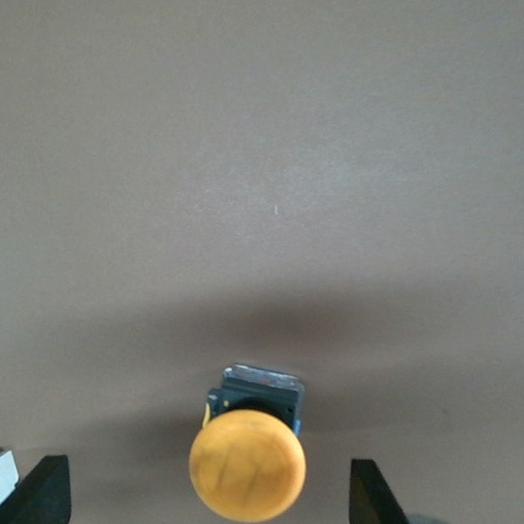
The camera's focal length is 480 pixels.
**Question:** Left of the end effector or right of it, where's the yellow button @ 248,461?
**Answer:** right

